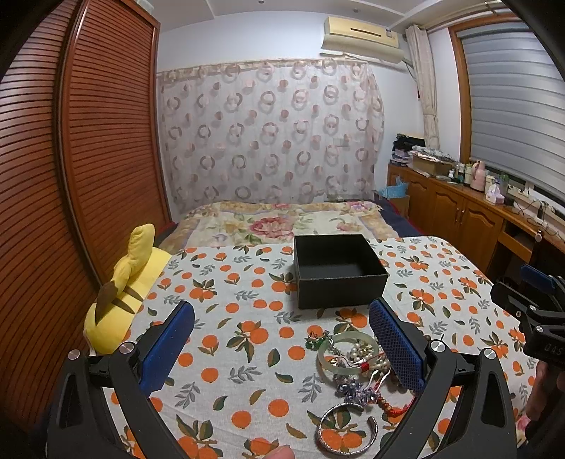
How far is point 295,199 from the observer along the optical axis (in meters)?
2.268

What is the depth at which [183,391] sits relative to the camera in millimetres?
183

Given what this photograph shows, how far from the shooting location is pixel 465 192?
1135 millimetres

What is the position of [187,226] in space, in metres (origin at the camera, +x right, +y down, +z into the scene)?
(-0.546, -0.083, 1.174)

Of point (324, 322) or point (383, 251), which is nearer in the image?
point (324, 322)

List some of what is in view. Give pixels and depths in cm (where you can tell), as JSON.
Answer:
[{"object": "floral cover", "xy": [283, 222], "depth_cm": 130.7}, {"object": "empty black box", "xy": [339, 272]}, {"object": "yellow plush toy", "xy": [120, 300], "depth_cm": 41.7}, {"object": "orange-patterned cloth", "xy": [247, 304], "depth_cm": 31.8}, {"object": "silver cuff", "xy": [348, 429]}, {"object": "pale green bangle", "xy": [348, 353]}]

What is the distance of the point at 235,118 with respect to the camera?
1.837 meters

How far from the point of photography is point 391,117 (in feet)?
6.195

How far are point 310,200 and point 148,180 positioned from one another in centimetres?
165.0

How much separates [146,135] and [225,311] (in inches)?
45.49

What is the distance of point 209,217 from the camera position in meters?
1.280

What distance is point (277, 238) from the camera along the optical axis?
3.647ft

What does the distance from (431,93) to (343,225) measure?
6.001 ft

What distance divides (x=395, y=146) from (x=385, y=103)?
0.502 metres

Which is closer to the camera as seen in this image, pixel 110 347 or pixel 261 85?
pixel 110 347

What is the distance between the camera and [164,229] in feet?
3.844

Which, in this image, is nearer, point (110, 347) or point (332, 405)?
point (332, 405)

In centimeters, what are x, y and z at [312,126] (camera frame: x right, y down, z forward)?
(30.4, -113.0, 193.8)
